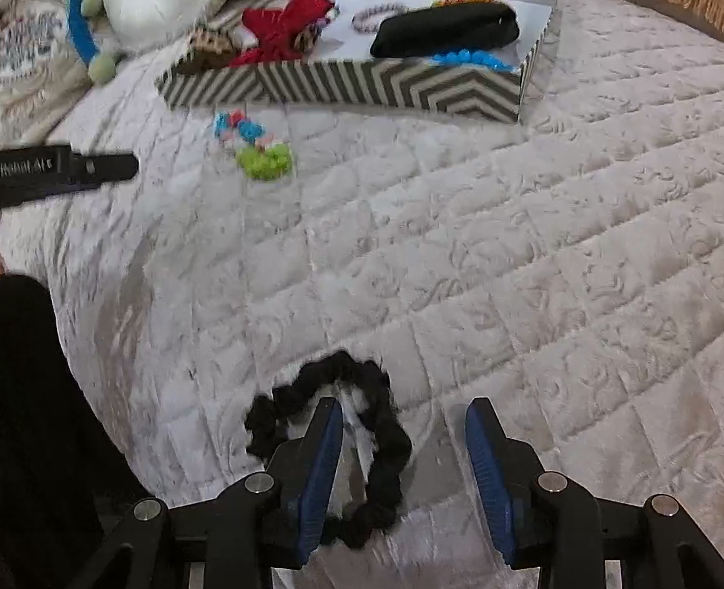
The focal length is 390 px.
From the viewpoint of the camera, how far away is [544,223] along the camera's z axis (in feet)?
0.510

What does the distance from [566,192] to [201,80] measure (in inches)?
11.14

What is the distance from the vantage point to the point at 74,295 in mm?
230

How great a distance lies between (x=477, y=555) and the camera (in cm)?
10.2

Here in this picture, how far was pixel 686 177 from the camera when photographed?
0.148m

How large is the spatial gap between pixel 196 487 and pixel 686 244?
24.9 cm

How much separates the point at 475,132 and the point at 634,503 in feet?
0.635

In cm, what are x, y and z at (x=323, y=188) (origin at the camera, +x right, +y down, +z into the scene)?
(-2.1, -5.5, 19.7)

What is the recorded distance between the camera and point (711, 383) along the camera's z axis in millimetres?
101

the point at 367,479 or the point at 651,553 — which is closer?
the point at 651,553

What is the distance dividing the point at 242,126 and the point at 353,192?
4.51 inches

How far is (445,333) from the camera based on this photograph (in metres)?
0.142

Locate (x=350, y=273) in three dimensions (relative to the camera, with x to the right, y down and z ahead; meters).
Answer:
(-0.005, -0.009, 0.166)

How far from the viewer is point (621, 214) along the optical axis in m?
0.148

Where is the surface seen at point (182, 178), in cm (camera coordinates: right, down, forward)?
(-12.8, -8.2, 24.3)

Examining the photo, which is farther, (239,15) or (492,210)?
(239,15)

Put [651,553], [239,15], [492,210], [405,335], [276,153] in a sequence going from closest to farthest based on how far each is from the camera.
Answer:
1. [651,553]
2. [405,335]
3. [492,210]
4. [276,153]
5. [239,15]

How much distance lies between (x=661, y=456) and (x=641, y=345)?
4.4cm

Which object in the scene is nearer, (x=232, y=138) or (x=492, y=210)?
(x=492, y=210)

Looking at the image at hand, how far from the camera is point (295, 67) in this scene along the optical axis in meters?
0.219

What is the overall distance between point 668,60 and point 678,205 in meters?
0.186

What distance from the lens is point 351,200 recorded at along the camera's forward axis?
0.188 metres

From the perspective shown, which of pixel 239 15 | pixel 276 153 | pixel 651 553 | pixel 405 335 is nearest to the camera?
pixel 651 553
